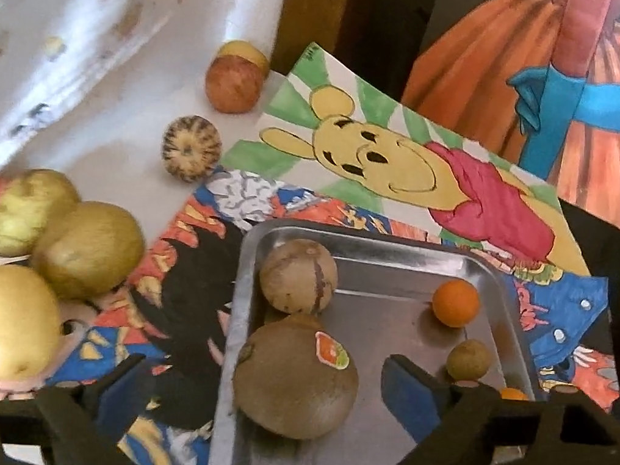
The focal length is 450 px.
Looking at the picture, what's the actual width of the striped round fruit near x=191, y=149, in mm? Around 47 mm.
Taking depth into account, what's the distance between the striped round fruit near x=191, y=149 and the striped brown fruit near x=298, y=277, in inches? Around 5.6 in.
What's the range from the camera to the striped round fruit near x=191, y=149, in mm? Around 334 mm.
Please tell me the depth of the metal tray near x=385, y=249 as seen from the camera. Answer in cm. Around 32.6 cm.
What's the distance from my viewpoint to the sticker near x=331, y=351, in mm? Around 204 mm.
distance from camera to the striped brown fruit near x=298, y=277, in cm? Around 25.7 cm.
